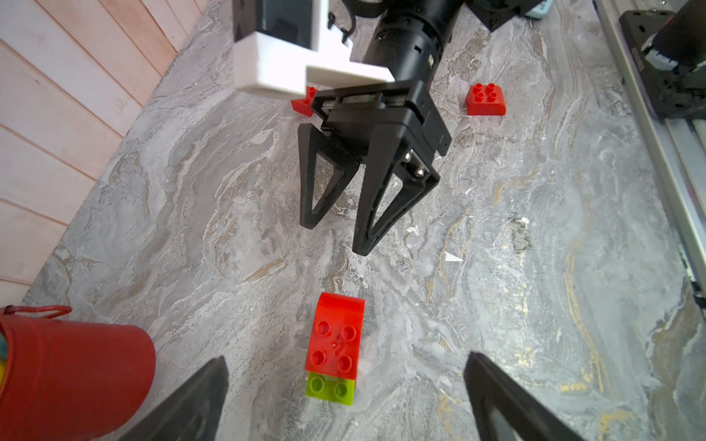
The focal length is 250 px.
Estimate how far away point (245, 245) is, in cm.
28.9
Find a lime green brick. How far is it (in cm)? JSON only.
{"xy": [327, 388], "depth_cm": 15.8}
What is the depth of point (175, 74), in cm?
42.2
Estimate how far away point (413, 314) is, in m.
0.246
